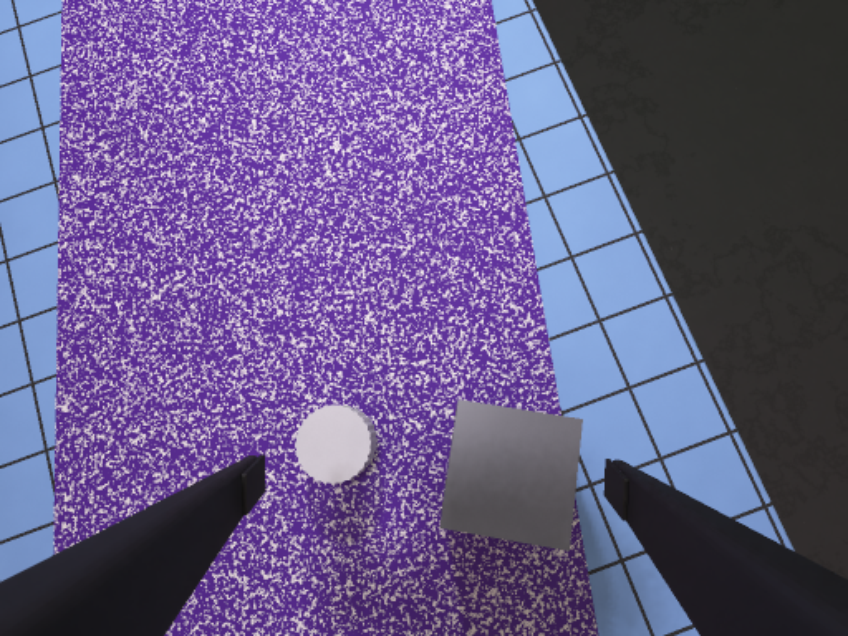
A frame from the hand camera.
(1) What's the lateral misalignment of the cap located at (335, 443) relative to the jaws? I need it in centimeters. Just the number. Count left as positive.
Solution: +5.0
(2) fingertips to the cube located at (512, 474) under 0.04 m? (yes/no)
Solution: no
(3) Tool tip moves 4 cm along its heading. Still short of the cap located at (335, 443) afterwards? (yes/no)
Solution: yes
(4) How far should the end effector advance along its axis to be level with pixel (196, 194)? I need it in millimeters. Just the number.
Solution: 163
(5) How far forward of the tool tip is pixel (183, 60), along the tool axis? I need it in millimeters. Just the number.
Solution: 189
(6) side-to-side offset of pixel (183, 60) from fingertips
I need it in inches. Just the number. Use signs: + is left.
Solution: +6.4
